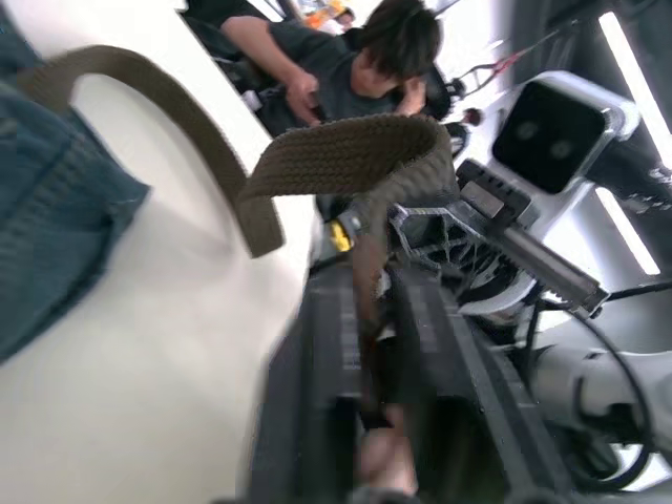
the spot at (105, 105) depth (m) ... 0.292
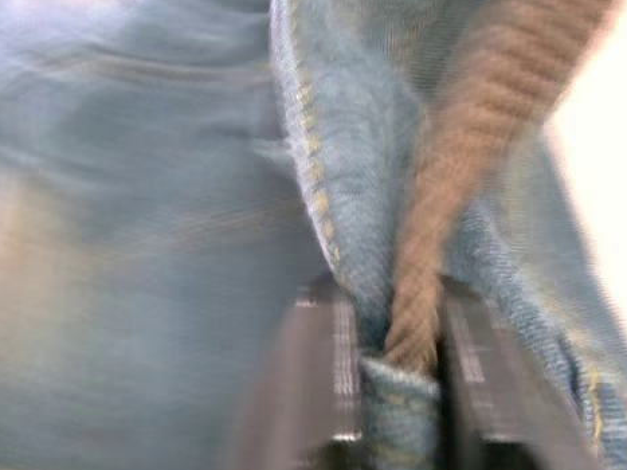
the spot at (82, 219) depth (m) ... 0.162
